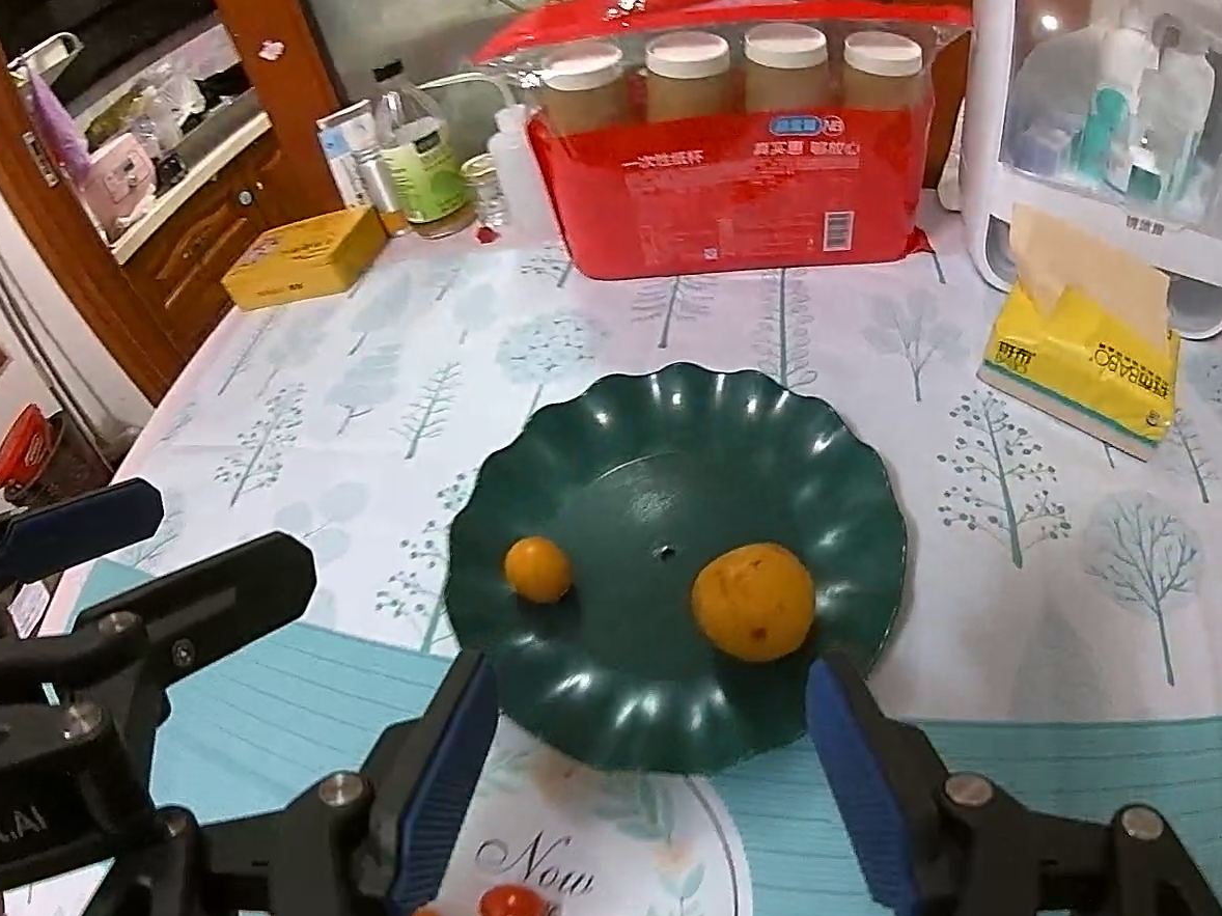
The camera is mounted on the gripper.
If the small orange fruit at (538, 571) started tipping sideways toward the larger orange at (754, 602), which side of the small orange fruit at (538, 571), right or left as the camera sees it, would need a brace?
=> Right.
If this photo were flipped vertically, which side of the small orange fruit at (538, 571) would the larger orange at (754, 602) appear on, left or right?
=> Right.
